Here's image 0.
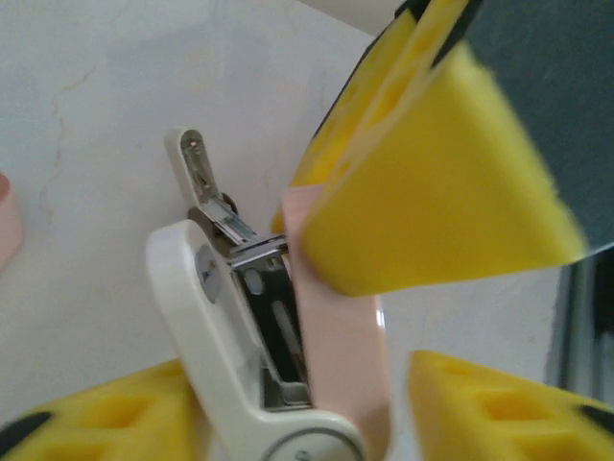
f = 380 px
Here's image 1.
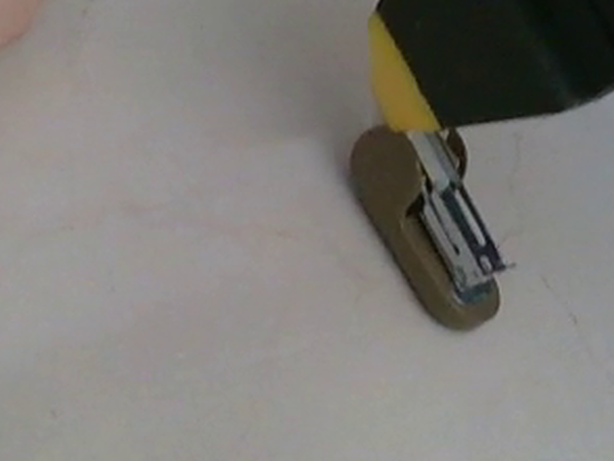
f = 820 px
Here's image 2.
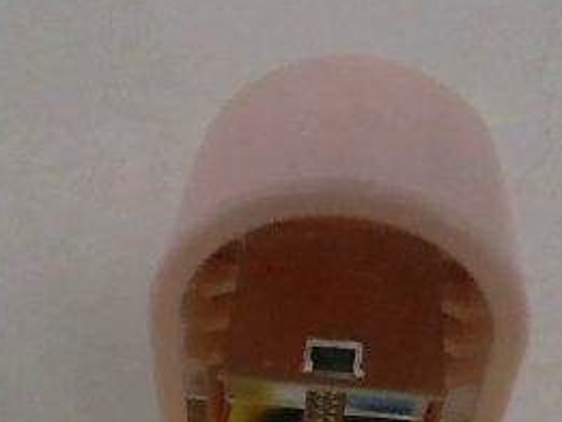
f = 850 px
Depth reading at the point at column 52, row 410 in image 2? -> 11.3 cm
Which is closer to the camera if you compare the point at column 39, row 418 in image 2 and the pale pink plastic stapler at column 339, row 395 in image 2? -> The pale pink plastic stapler at column 339, row 395 in image 2
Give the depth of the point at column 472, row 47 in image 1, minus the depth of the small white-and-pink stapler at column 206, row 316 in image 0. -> 13.2 cm
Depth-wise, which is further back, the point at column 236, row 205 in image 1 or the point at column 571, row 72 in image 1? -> The point at column 236, row 205 in image 1
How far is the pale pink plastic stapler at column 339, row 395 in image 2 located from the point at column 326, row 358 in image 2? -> 0.5 cm
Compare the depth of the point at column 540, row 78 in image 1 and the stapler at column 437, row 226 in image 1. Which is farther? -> The stapler at column 437, row 226 in image 1
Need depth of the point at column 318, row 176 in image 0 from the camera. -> 8.7 cm
